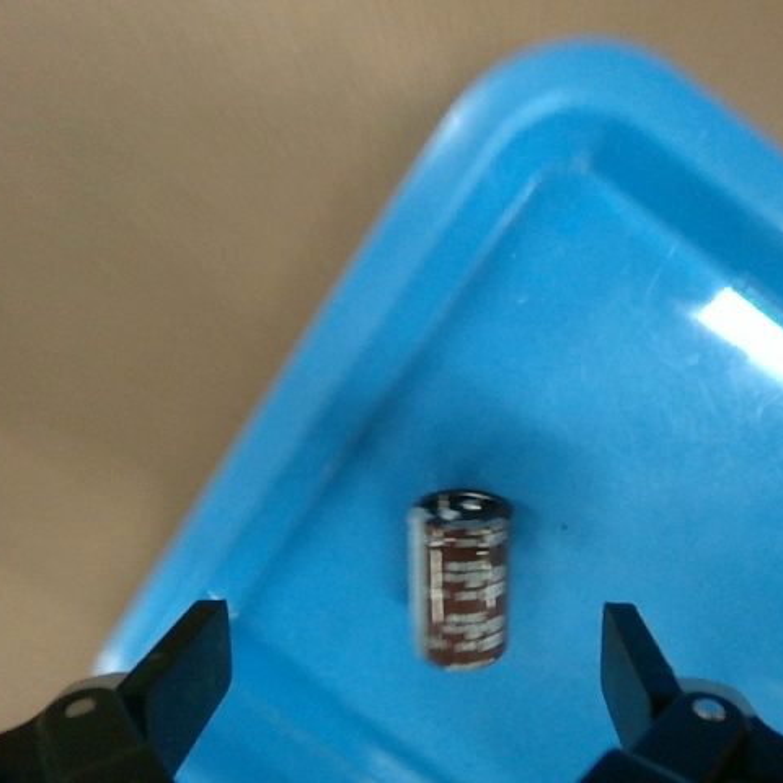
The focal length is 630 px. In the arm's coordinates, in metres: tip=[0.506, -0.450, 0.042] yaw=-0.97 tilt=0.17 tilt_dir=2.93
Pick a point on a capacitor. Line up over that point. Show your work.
Capacitor: at (459, 526)
Where the gripper would land: (425, 609)
Offset right in the image ~ 0.010 m
Offset up in the image ~ 0.025 m
Image right, in the arm's axes = (cos(yaw), sin(yaw)) = (cos(-0.97), sin(-0.97)) = (0.565, -0.825)
Image up, in the arm's axes = (-sin(yaw), cos(yaw)) = (0.825, 0.565)
Move = offset right * image right + offset up * image up = 0.010 * (0.565, -0.825) + 0.025 * (0.825, 0.565) = (0.026, 0.006) m
New position = tip + move = (0.506, -0.450) + (0.026, 0.006) = (0.532, -0.444) m
Length of the move = sqrt(0.026**2 + 0.006**2) = 0.027 m
Already lined up (within 0.02 m)? 0.027 >= 0.02, so no
